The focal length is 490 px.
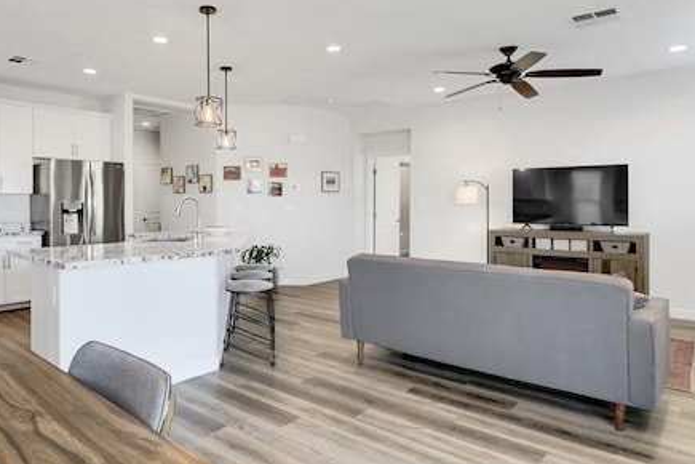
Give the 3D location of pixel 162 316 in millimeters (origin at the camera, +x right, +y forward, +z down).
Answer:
(-1306, 3347, 585)

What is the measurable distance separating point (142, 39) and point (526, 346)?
3.86 metres

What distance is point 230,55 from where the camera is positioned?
183 inches

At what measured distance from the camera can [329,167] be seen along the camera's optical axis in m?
7.91

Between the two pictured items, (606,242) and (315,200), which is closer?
(606,242)

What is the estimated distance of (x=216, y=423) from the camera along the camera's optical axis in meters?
2.85

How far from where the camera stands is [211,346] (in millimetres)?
3688

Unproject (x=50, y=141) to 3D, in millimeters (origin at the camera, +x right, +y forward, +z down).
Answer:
(-3701, 5687, -1121)

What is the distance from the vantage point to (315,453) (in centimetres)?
258

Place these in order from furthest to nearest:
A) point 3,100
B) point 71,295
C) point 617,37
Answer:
point 3,100 > point 617,37 > point 71,295

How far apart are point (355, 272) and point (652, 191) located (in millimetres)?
4029

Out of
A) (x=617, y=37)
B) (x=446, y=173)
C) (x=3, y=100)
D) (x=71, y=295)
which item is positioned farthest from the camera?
(x=446, y=173)

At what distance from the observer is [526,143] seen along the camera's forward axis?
6.69 metres

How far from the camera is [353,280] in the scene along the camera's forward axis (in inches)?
153

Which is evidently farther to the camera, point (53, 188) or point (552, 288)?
point (53, 188)

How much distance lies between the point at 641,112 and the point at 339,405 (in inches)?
198

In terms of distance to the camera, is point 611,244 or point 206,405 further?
point 611,244

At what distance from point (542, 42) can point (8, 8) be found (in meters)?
4.43

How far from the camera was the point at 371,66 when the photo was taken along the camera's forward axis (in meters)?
5.21

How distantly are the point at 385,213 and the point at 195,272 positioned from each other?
18.6 feet

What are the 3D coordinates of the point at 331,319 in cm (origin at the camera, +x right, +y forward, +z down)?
(-20, 541, 94)

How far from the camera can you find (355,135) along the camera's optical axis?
8299mm

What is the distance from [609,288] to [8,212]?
631 centimetres
